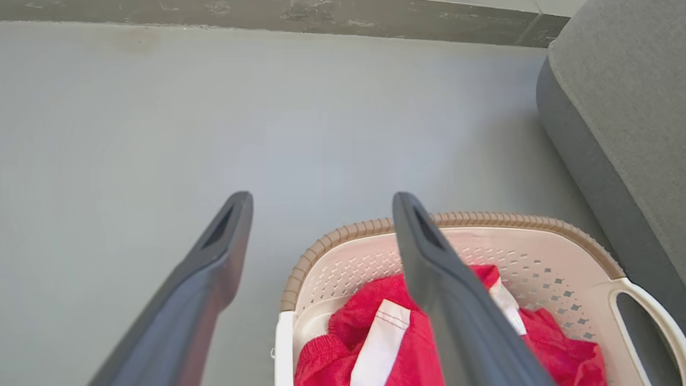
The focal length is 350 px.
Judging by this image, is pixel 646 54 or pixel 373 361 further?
pixel 646 54

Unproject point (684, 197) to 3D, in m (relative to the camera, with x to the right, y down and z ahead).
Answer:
(0.337, 0.004, 0.360)

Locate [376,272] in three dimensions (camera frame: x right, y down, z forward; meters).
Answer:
(0.026, 0.063, 0.286)

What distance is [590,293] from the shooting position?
28.9 cm

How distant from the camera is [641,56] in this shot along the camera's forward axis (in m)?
0.398

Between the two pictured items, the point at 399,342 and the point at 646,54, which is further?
the point at 646,54

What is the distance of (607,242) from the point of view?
1.451 feet

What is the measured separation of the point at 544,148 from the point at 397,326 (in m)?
0.403

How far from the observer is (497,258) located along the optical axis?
1.005ft

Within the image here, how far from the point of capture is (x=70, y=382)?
0.816ft

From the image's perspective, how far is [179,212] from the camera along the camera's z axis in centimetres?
32.8

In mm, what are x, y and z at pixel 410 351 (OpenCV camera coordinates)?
(45, 106, 241)

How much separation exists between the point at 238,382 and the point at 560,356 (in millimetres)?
251

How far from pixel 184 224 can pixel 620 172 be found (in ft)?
1.544

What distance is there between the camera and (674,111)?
372 millimetres

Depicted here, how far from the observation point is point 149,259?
0.995 ft

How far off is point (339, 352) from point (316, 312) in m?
0.038

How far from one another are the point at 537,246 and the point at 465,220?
2.87 inches

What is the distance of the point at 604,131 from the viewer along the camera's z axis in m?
0.423

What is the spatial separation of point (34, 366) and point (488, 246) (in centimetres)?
37.1
